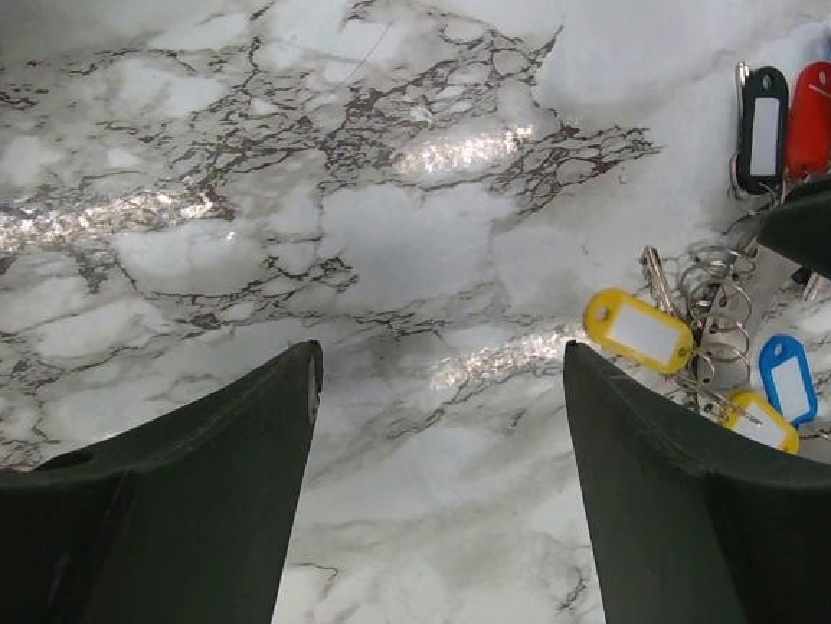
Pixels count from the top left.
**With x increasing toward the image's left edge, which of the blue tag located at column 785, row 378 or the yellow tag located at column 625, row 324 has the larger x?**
the yellow tag

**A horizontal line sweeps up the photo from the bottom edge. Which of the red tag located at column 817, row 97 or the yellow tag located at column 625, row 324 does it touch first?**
the yellow tag

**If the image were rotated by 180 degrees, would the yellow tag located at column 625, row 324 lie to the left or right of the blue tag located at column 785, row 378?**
right

